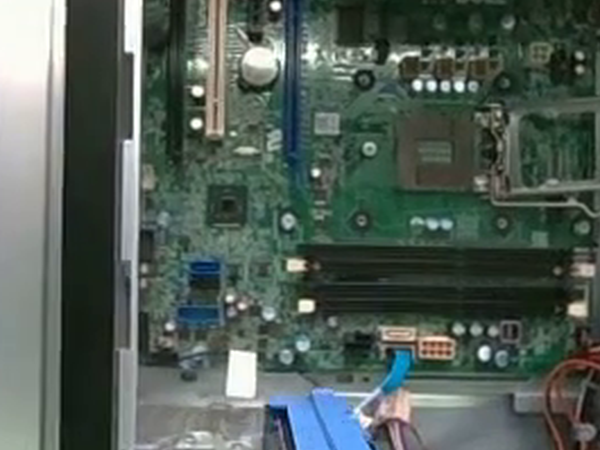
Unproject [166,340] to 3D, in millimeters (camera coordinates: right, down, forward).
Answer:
(-70, 61, 463)

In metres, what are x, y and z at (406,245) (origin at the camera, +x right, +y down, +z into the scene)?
(0.055, 0.011, 0.472)

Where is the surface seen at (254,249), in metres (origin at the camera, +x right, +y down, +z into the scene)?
(-0.024, 0.014, 0.473)

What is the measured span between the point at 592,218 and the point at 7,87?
1.064 feet

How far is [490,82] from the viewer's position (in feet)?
1.591

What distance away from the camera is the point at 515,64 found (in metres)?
0.486

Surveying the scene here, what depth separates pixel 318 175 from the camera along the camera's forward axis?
18.48 inches

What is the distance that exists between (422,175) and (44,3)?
227 millimetres

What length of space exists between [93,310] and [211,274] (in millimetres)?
149

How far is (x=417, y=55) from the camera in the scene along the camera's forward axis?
19.01 inches

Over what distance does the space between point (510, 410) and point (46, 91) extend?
30.8cm

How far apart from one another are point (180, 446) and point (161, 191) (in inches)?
7.01

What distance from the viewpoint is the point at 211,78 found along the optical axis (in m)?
0.464

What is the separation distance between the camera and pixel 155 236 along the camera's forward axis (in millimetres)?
464

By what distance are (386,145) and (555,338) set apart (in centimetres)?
13.6

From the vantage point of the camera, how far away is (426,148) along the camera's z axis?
481 mm

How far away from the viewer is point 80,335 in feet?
1.031

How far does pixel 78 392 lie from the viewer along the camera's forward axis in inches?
12.31
